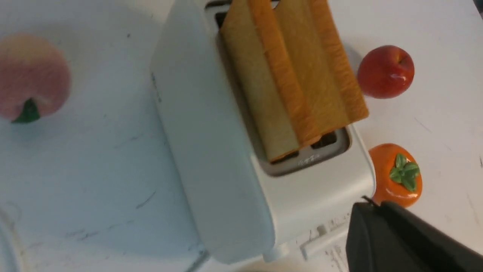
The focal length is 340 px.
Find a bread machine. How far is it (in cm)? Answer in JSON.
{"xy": [259, 200], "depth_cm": 23.0}
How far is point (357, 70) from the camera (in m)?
0.581
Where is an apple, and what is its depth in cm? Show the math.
Pixel: (386, 67)
Opposite edges: (386, 45), (386, 98)
Size in the image = 98 − 45 = 53 px
Real size ≈ 7.8 cm
Depth = focal length × real size / size in the image = 340 × 7.8 / 53 = 50.0 cm
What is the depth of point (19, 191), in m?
0.310
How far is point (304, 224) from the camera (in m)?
0.245
